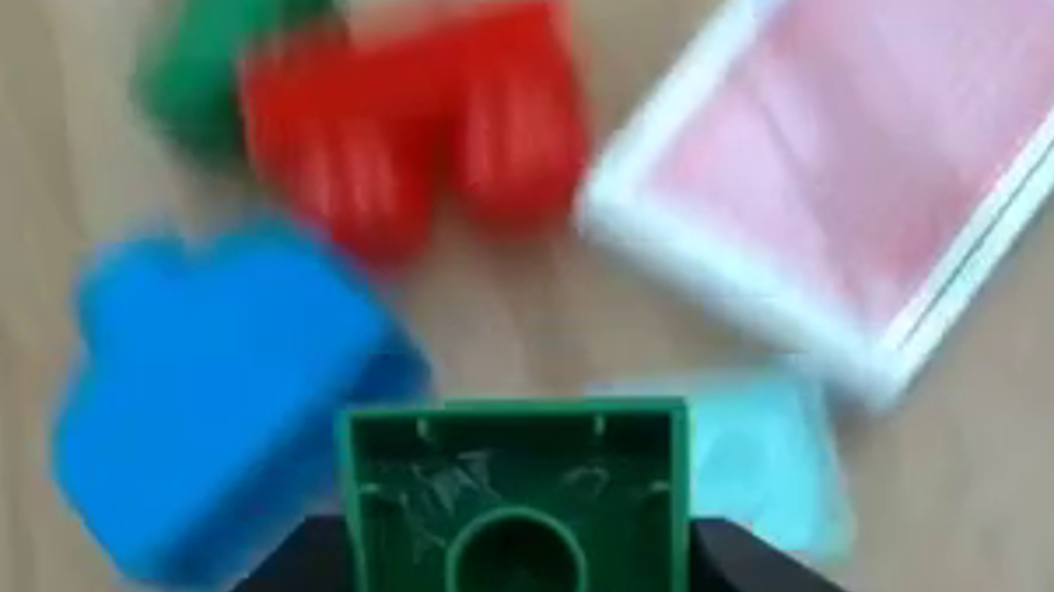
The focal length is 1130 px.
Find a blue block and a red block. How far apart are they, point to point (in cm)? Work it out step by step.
Blue block: at (215, 397), depth ≈ 19.4 cm
Red block: at (418, 106), depth ≈ 20.6 cm
Gap across the image ≈ 6.3 cm
Depth gap = 20.6 - 19.4 = 1.2 cm
Straight-line distance = sqrt(gap across the image^2 + depth gap^2) = sqrt(6.3^2 + 1.2^2) = 6.4 cm
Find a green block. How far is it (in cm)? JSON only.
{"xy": [516, 579], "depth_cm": 10.3}
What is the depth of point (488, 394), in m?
0.215
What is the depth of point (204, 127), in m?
0.226
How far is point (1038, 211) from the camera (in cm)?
20.1
